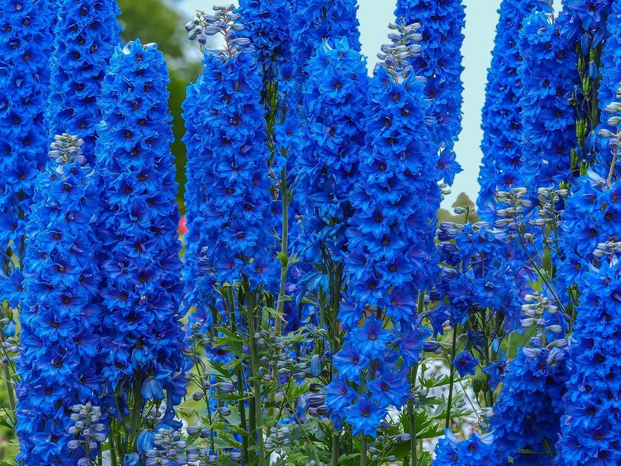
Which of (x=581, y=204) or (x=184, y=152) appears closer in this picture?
(x=581, y=204)

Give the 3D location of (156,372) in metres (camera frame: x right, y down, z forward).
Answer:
(-0.82, 0.74, 5.34)

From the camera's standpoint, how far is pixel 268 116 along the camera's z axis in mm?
6098

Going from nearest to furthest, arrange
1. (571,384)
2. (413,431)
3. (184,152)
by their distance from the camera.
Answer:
1. (571,384)
2. (413,431)
3. (184,152)

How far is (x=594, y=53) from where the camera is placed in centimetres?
570

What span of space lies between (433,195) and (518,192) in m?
0.63

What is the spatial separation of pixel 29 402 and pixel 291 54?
2.50 m

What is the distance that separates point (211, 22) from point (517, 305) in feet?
7.84

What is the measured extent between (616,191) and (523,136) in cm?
116

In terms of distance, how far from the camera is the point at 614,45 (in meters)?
5.22

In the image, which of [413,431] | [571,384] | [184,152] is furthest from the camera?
[184,152]

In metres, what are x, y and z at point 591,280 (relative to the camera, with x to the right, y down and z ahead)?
(1.23, 0.21, 4.46)

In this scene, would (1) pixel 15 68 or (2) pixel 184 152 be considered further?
(2) pixel 184 152

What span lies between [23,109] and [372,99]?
253 centimetres

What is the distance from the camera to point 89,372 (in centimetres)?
525

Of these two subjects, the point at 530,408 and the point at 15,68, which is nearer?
the point at 530,408

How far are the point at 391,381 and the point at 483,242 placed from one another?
3.58ft

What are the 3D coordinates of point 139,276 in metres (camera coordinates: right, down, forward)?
(-0.87, 0.22, 5.10)

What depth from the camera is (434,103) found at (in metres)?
5.94

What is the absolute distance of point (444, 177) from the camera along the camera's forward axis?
616cm

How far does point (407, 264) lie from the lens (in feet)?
15.9

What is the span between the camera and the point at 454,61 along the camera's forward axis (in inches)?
240

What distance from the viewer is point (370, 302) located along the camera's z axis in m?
4.82
